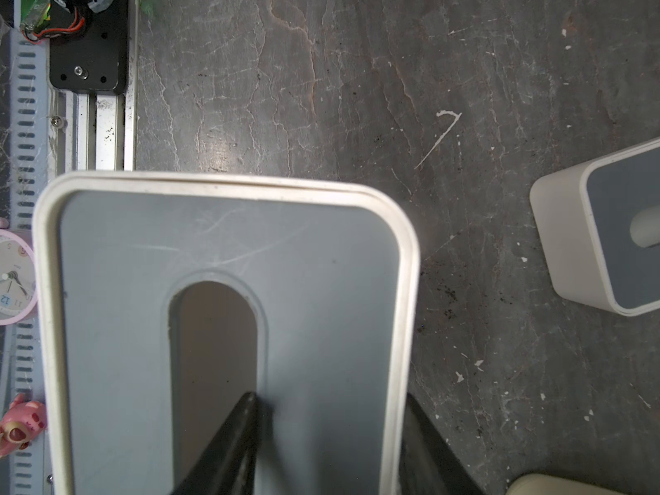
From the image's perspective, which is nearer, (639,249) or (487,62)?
(639,249)

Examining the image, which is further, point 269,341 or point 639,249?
point 639,249

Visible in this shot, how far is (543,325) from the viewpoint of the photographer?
28.8cm

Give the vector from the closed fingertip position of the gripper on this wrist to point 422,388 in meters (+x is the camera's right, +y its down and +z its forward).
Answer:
(0.097, 0.089, 0.198)

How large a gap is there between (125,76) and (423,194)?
12.73 inches

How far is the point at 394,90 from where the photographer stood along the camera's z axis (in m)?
0.280

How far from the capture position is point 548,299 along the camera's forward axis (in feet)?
0.943

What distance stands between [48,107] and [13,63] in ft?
0.172

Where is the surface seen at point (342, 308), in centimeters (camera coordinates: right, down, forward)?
(0.4, 1.7, 8.2)

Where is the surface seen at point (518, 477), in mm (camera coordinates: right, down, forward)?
(201, 228, 295)

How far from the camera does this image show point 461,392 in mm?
293

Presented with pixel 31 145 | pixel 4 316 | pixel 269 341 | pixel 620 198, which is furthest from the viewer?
pixel 31 145

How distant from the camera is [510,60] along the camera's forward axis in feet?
0.907

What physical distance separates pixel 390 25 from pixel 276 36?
11.5 centimetres

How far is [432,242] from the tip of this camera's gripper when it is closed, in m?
0.225

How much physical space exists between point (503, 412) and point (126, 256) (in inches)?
14.14

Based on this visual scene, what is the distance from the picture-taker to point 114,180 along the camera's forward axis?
84 millimetres

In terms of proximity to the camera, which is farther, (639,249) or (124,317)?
(639,249)

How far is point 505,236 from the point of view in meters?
0.285

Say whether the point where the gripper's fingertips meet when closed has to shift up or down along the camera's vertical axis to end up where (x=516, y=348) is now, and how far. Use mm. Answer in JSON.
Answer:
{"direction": "down", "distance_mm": 48}

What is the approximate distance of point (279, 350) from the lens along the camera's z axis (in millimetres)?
84

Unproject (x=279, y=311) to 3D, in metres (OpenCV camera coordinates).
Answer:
(-0.015, 0.018, 0.083)

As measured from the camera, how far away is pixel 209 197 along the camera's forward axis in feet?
0.268

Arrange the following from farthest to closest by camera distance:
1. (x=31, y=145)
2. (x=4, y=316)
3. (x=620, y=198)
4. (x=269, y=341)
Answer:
(x=31, y=145), (x=4, y=316), (x=620, y=198), (x=269, y=341)

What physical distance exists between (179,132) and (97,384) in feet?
0.842

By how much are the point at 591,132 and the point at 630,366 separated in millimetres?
229

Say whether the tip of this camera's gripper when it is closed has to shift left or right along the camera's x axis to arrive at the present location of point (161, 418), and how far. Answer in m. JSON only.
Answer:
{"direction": "left", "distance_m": 0.058}
